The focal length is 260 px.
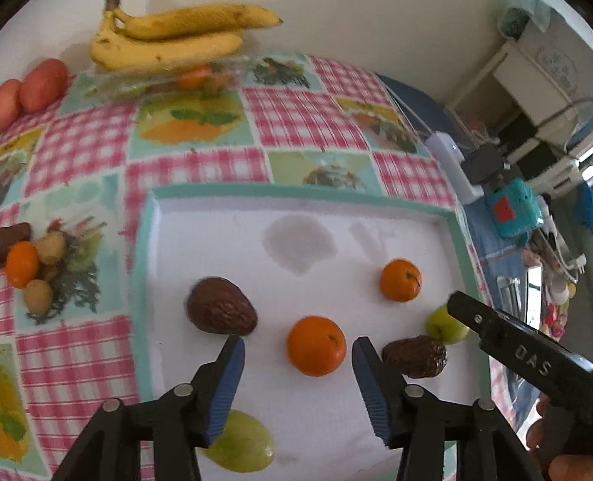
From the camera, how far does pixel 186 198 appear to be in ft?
0.568

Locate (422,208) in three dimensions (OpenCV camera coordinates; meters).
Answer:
(0.128, -0.036, 0.240)

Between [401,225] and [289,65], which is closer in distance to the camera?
[401,225]

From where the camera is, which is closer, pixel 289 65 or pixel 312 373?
pixel 312 373

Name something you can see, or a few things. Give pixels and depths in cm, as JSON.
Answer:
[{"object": "orange", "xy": [315, 346], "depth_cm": 14.1}]

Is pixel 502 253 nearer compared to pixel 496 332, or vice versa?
pixel 496 332

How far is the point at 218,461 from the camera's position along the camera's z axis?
0.318 ft

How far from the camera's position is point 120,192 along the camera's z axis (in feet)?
0.567

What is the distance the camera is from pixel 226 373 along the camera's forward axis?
83mm

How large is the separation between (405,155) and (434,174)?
0.050 m

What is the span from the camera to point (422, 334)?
206mm

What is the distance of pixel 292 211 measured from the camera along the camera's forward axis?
212mm

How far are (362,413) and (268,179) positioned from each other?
0.208 metres

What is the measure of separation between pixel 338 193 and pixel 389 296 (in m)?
0.094

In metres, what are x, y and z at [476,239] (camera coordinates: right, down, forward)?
(0.251, -0.010, 0.295)

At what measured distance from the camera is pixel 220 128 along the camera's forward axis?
224 mm

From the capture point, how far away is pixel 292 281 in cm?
18.8

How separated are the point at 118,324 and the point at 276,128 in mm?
225
